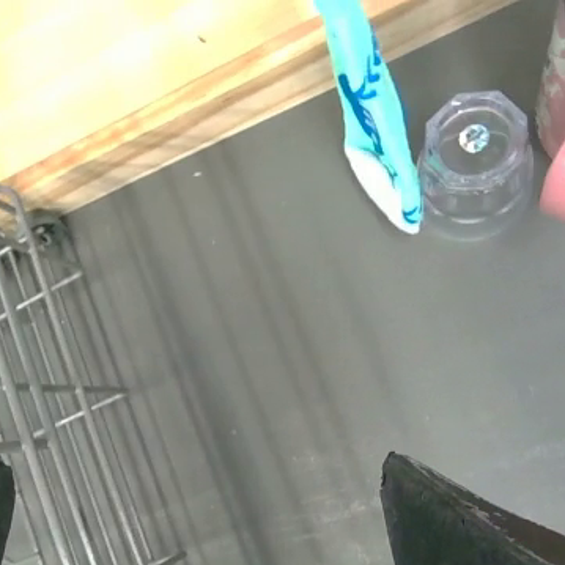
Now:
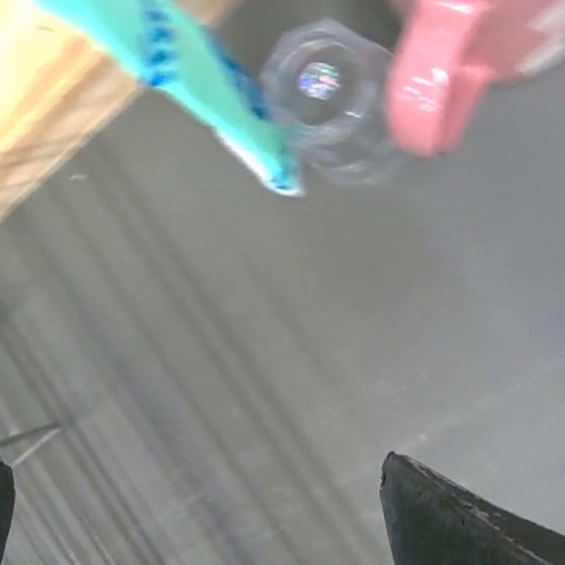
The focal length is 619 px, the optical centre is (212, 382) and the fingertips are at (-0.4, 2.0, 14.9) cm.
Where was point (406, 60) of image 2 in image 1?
out of view
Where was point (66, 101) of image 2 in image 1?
[224, 104]
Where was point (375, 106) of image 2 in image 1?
[510, 173]
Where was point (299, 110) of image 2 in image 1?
[450, 160]
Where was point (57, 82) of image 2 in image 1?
[222, 84]
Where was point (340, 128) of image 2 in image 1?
[479, 184]
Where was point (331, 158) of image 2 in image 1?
[454, 208]
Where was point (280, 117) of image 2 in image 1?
[433, 161]
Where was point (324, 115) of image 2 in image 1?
[470, 170]
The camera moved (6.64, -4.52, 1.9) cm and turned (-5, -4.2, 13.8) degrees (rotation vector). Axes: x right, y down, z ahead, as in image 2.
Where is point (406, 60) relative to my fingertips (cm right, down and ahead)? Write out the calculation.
Same point in image 1: out of view, so can't triangulate
Estimated depth ≈ 19.5 cm
Right of the camera ≈ 6.2 cm
Down from the camera ≈ -10.3 cm
From the fingertips = (right, down, depth) - fingertips = (6.2, -10.3, 19.5) - (-0.4, 2.0, 14.9) = (6.6, -12.3, 4.6) cm
Between the fingers? no
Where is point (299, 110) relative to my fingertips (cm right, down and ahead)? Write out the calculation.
Same point in image 1: (450, 160)
Lens distortion: small
Without the rotation = (450, 160) rotated by (5, 4.2, -13.8) degrees = (443, 29)
Shift in x = 443 - 299 = 144 px
Pixels from centre = 443 - 212 = 231 px
Depth = (focal length · move right - pixels from centre · move ahead) / shift = (619 · 6.64 - 231 · 1.9) / 144 = (4110.16 - 438.9) / 144 = 3671.26 / 144 = 25.5 cm
Right of the camera = (x - centre x) · depth / focal length = (299 - 212) · 25.5 / 619 = 3.6 cm
Down from the camera = (y - centre y) · depth / focal length = (110 - 382) · 25.5 / 619 = -11.2 cm
From the fingertips = (right, down, depth) - fingertips = (3.6, -11.2, 25.5) - (-0.4, 2.0, 14.9) = (4.0, -13.2, 10.6) cm
Between the fingers? no
